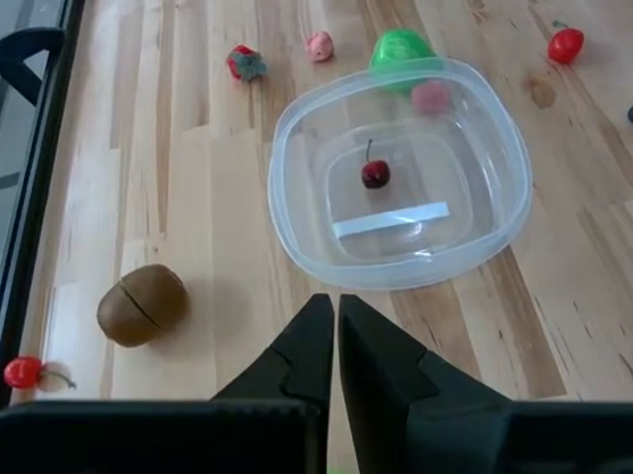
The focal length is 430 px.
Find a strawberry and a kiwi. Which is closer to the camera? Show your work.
Strawberry: pixel (244, 61), depth ≈ 42.2 cm
Kiwi: pixel (145, 303), depth ≈ 29.9 cm
Compare the depths: 29.9 < 42.2
Answer: kiwi
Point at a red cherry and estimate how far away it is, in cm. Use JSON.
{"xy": [568, 40], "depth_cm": 34.2}
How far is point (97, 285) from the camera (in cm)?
37.7
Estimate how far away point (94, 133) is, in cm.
47.2
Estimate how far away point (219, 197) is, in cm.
38.5
